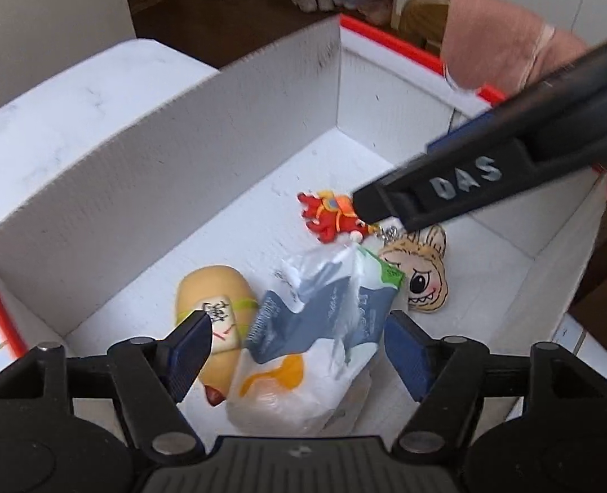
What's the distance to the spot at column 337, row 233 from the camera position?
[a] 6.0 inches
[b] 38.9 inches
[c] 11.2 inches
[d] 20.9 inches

[c]

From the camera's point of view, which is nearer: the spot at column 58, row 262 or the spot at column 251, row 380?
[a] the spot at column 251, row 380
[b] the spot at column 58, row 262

[a]

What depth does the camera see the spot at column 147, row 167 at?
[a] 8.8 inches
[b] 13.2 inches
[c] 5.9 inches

[a]

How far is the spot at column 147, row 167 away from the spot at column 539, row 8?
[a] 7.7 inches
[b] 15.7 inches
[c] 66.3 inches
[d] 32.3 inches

[c]

